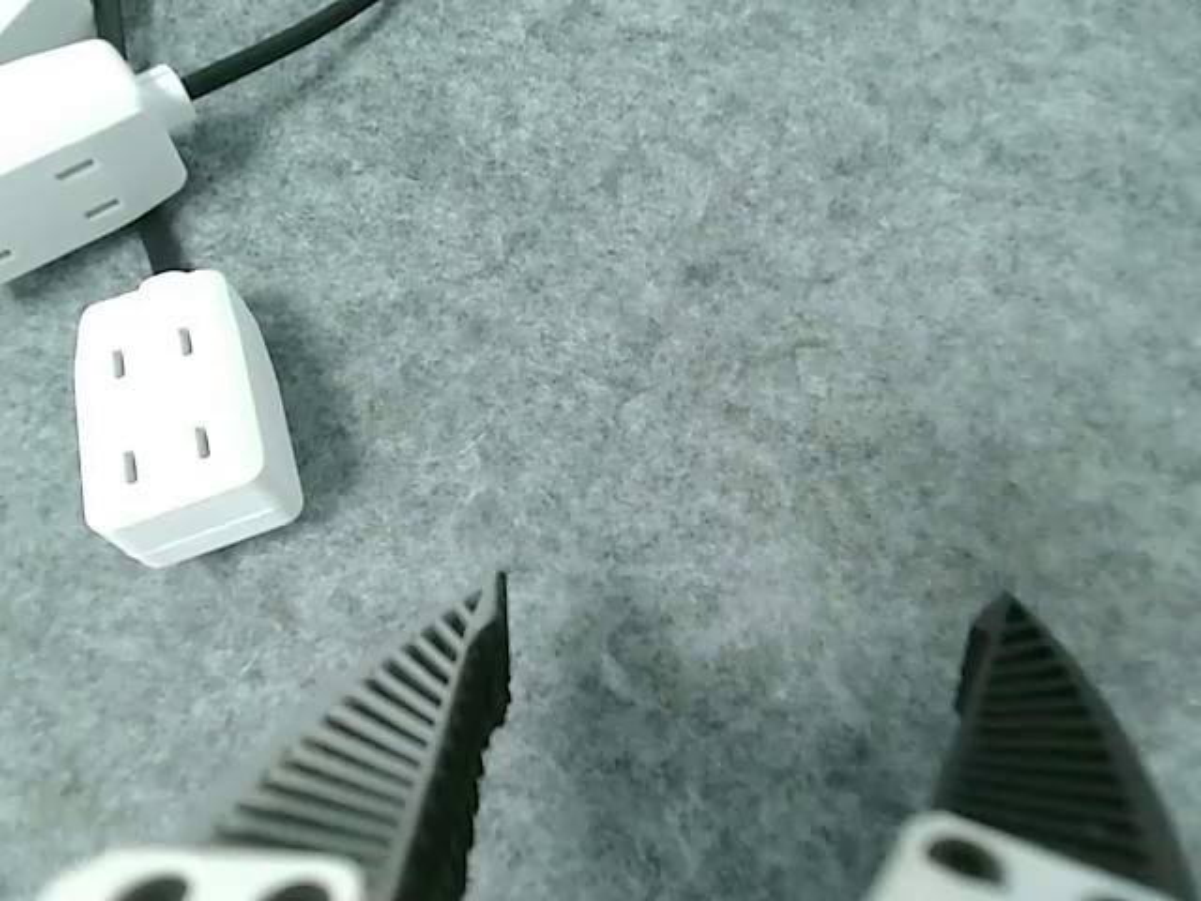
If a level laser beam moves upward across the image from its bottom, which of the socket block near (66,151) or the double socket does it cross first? the double socket
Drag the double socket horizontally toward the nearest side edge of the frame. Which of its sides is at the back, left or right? right
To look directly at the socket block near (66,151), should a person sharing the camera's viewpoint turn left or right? left
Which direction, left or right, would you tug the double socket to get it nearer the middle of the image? right
